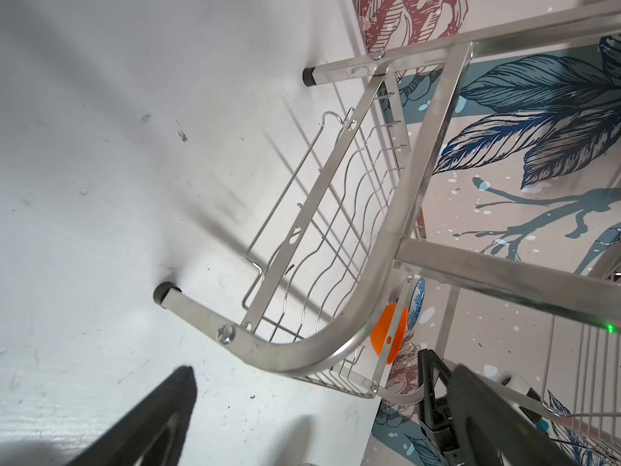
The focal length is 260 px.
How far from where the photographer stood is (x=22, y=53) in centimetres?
12.1

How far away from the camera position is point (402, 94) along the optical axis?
42.1 centimetres

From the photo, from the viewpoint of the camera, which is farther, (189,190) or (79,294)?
(189,190)

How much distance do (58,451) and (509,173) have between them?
638 mm

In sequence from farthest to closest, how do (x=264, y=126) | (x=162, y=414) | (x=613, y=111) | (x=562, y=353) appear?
(x=562, y=353) → (x=613, y=111) → (x=264, y=126) → (x=162, y=414)

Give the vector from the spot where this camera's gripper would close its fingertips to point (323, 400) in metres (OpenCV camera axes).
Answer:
(0.019, 0.210, 0.344)

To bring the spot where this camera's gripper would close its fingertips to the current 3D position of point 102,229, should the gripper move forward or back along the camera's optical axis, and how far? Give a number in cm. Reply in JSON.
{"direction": "forward", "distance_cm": 6.3}

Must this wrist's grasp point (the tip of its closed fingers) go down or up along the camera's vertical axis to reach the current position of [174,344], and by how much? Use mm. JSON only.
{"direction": "down", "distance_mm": 32}

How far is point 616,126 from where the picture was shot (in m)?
0.33

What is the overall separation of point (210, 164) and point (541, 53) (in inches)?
15.80

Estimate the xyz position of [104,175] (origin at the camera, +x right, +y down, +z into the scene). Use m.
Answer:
(-0.117, -0.031, 0.153)

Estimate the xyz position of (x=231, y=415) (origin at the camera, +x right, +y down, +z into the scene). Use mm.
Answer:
(-79, 173, 274)

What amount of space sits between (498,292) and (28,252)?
0.21m

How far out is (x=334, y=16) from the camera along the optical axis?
11.04 inches

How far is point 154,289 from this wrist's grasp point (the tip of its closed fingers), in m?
0.15

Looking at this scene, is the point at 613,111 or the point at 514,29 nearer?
the point at 514,29

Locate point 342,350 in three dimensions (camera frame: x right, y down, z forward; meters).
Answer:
(0.012, 0.041, 0.098)

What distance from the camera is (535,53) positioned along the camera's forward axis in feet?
1.00

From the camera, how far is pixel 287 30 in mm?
234

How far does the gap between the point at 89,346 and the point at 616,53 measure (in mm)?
547

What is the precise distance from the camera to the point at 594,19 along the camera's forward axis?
0.431ft

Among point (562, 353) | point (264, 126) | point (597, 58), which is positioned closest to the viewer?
point (264, 126)

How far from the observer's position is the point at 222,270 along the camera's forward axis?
22.9cm

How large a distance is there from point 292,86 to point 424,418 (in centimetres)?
40.1

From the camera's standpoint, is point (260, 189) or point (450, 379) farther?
point (260, 189)

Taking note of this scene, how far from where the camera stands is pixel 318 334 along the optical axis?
0.10m
